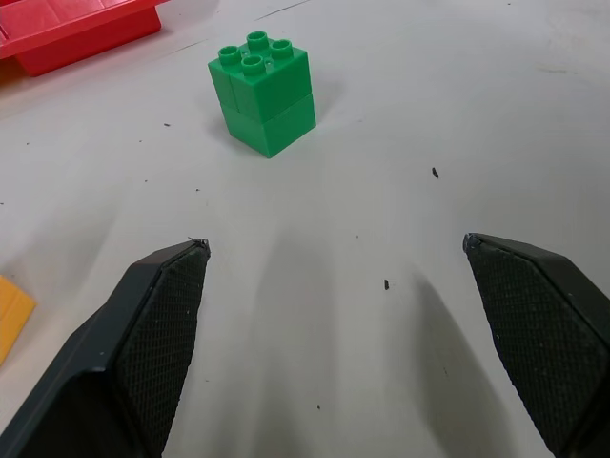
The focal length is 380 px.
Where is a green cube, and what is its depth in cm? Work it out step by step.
Pixel: (262, 90)
Edge pixels: (248, 34), (286, 146)
Span in pixels = sqrt((286 - 248)^2 + (146 - 34)^2) = 118 px
Real span ≈ 5.0 cm
Distance = focal length * real span / span in pixels = 380 * 5.0 / 118 = 16.1 cm
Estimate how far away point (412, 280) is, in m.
0.123
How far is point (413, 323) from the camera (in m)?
0.113
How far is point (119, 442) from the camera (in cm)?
6.0
